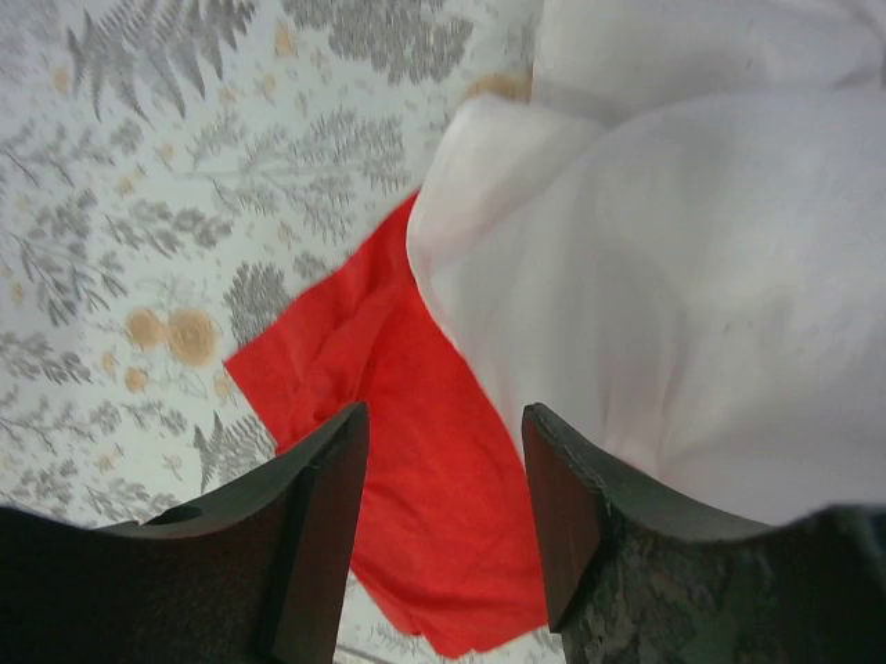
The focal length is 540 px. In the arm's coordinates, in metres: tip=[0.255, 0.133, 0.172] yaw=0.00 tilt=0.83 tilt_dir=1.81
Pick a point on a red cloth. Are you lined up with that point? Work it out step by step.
Red cloth: at (445, 559)
Spot straight below the gripper: (508, 360)
Offset right in the picture ≈ -0.040 m
Offset up in the picture ≈ -0.119 m
Picture right, in the arm's axes = (cos(yaw), sin(yaw)) = (cos(0.00), sin(0.00)) = (1.000, 0.000)
Picture up, in the arm's axes = (-sin(yaw), cos(yaw)) = (0.000, 1.000)
Move = offset right × picture right + offset up × picture up = -0.040 × (1.000, 0.000) + (-0.119) × (0.000, 1.000) = (-0.040, -0.119) m
Target = tip + move = (0.255, 0.133) + (-0.040, -0.119) = (0.215, 0.014) m
Length of the move = √((-0.040)² + (-0.119)²) = 0.126 m
Lined up (within 0.02 m)? 0.126 ≥ 0.02, so no
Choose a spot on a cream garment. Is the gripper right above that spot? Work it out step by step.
Cream garment: at (666, 277)
Spot straight below the gripper: (508, 360)
Offset right in the picture ≈ 0.069 m
Offset up in the picture ≈ 0.039 m
Picture right, in the arm's axes = (cos(yaw), sin(yaw)) = (cos(0.00), sin(0.00)) = (1.000, 0.000)
Picture up, in the arm's axes = (-sin(yaw), cos(yaw)) = (0.000, 1.000)
Move = offset right × picture right + offset up × picture up = 0.069 × (1.000, 0.000) + 0.039 × (0.000, 1.000) = (0.069, 0.039) m
Target = tip + move = (0.255, 0.133) + (0.069, 0.039) = (0.324, 0.172) m
Length of the move = √(0.069² + 0.039²) = 0.079 m
Lined up (within 0.02 m)? 0.079 ≥ 0.02, so no
